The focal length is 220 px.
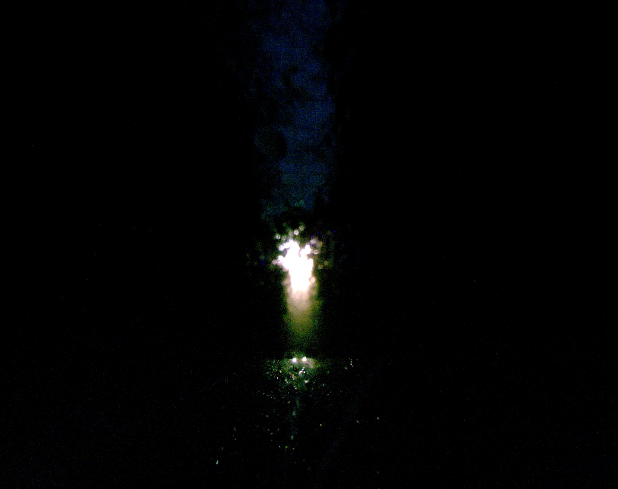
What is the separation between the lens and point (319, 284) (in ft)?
29.9

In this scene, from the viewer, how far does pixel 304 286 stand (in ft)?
28.7

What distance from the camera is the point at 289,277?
1156 cm

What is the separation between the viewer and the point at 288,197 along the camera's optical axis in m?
17.9

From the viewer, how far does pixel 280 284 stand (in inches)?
377

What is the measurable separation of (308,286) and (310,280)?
1.51m

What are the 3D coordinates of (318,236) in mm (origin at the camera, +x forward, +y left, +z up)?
(74712, -2841, 3762)

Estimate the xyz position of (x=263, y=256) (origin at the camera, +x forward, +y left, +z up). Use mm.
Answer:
(16847, 3612, -735)

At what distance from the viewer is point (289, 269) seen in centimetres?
1525

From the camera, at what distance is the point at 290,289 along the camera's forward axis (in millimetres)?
8293

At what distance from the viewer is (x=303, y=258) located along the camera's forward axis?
26.9 metres

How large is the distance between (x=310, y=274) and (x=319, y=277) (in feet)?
3.80

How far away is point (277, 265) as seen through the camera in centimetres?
1777

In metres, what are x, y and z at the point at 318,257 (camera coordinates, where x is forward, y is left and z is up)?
(26.31, -0.97, -1.31)
